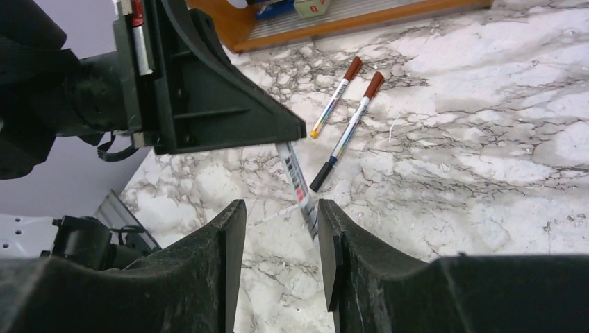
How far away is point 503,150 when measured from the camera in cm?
28.9

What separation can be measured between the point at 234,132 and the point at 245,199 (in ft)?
0.876

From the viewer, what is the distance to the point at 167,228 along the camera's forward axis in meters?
0.521

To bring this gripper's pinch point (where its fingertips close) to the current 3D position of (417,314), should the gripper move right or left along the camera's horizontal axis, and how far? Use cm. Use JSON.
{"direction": "right", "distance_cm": 2.4}

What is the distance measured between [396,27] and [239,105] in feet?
1.172

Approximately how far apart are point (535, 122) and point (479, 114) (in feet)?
0.160

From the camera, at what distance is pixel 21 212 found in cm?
60.1

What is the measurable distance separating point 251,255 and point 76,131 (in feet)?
0.803

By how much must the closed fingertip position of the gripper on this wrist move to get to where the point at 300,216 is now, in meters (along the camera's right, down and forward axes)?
(0.011, 0.042, 0.233)

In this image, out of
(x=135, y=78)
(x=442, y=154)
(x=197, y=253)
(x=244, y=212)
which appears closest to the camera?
(x=197, y=253)

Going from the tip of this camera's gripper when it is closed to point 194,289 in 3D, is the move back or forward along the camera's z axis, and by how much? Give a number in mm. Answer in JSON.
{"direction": "back", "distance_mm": 79}

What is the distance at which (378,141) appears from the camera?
1.214 ft

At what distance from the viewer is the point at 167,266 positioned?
6.8cm

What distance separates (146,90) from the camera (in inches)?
7.54

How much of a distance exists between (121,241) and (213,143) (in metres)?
0.463

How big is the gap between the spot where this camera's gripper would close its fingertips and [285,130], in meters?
0.057

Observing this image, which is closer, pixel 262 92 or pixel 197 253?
pixel 197 253

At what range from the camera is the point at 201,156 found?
1.865ft

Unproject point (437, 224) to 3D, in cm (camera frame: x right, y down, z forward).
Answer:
(13.6, 5.4, 29.1)

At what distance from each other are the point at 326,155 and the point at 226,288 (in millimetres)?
314

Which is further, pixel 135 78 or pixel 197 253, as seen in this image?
pixel 135 78

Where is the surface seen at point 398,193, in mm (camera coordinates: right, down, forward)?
(110, 28, 327)

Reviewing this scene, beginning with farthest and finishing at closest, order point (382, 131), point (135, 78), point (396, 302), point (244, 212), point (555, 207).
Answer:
point (382, 131), point (555, 207), point (135, 78), point (244, 212), point (396, 302)

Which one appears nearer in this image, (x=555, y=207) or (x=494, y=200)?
(x=555, y=207)

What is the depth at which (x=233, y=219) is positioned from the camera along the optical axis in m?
0.116

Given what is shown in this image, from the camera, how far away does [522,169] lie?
273 mm

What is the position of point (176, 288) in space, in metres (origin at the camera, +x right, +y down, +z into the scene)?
(-0.024, 0.024, 0.061)
